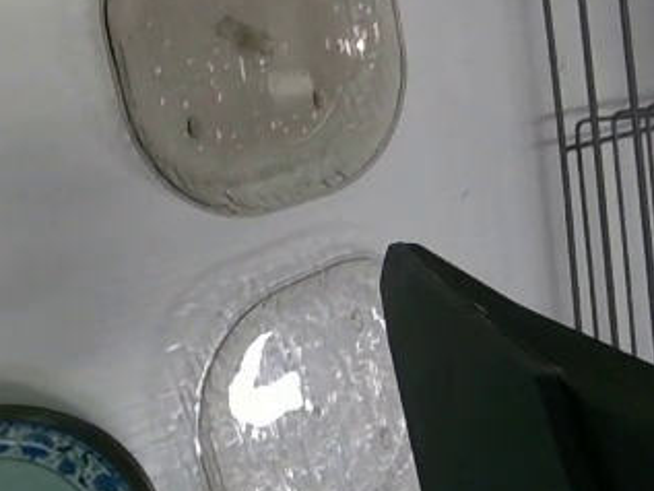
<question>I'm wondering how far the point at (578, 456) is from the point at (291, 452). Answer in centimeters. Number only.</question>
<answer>31</answer>
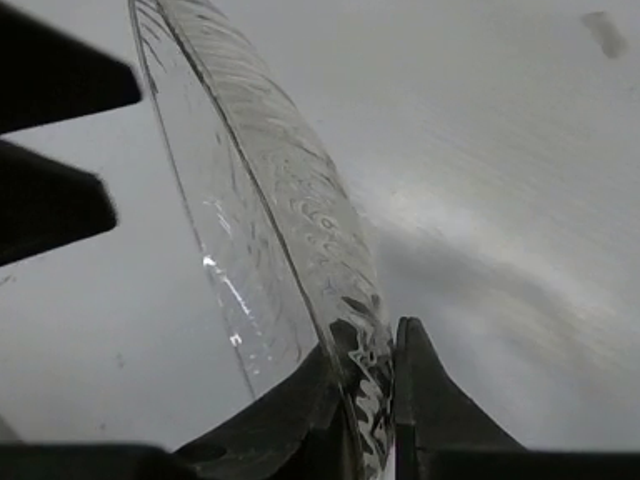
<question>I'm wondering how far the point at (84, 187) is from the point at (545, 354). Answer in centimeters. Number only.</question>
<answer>22</answer>
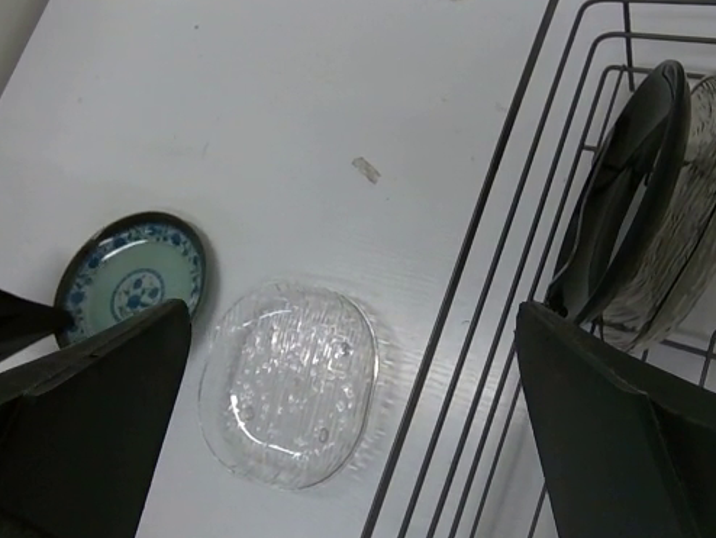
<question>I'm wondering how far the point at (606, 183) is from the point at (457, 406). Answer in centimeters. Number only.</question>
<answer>17</answer>
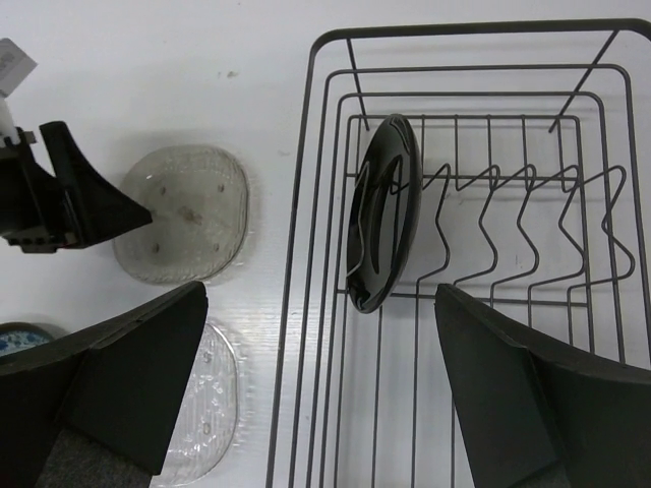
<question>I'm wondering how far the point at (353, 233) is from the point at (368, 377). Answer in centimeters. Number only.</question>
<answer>13</answer>
